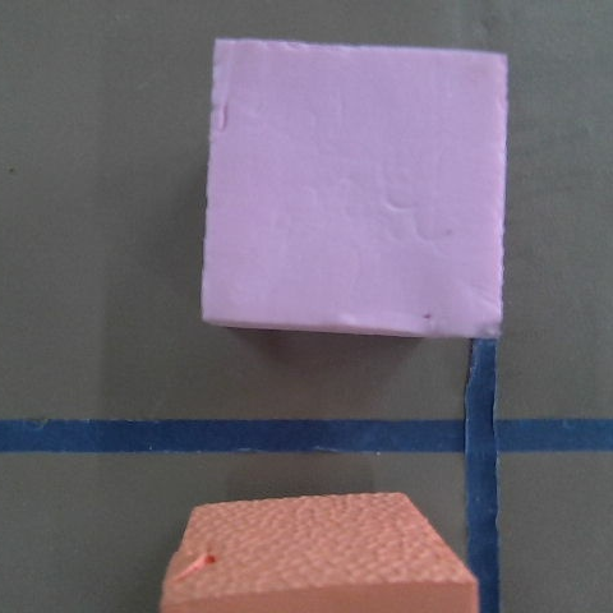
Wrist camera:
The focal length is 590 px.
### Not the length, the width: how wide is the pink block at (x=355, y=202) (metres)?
0.062

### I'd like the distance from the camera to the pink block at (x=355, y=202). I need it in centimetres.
12.3

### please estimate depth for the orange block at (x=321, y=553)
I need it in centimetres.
12.4

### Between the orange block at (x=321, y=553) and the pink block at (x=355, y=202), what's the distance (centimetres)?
7.3

